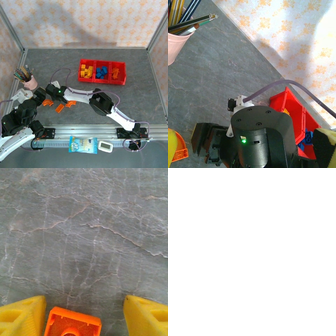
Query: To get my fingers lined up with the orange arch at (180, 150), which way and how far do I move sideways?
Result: left 4.7 inches
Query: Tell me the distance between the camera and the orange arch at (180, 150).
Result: 10.3 inches
